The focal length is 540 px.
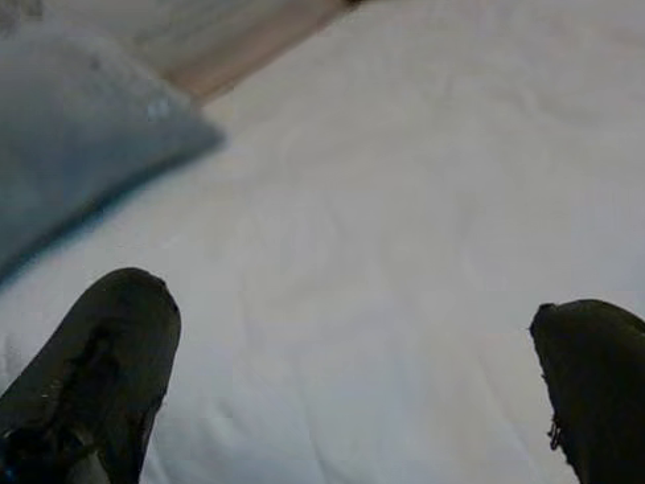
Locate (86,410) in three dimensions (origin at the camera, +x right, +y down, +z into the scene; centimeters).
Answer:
(-2.9, 2.1, 6.4)

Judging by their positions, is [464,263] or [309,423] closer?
[309,423]

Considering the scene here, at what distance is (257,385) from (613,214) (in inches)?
10.91

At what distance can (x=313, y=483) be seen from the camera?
11.73 inches

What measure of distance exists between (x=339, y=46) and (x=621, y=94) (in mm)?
550

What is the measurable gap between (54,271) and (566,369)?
519 mm

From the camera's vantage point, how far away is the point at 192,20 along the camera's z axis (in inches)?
35.34

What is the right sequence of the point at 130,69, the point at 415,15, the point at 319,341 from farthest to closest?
the point at 415,15 → the point at 130,69 → the point at 319,341

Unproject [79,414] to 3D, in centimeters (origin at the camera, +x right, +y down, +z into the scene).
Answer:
(-2.9, 2.1, 6.3)

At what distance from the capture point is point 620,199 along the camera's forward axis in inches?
15.50

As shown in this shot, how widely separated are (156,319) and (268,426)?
253mm

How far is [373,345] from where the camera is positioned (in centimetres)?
34.0

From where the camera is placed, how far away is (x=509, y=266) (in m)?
0.364

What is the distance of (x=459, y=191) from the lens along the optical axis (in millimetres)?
458

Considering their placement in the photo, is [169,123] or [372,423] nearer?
[372,423]

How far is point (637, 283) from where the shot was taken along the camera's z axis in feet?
1.059

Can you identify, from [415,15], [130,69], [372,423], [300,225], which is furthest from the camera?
[415,15]

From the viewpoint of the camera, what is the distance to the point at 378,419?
303 mm

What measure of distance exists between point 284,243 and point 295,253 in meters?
0.019

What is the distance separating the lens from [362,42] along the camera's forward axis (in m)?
0.941

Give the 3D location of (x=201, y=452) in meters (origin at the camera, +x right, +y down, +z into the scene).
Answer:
(-0.078, 0.136, 0.336)

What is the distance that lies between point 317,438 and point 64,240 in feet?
1.255
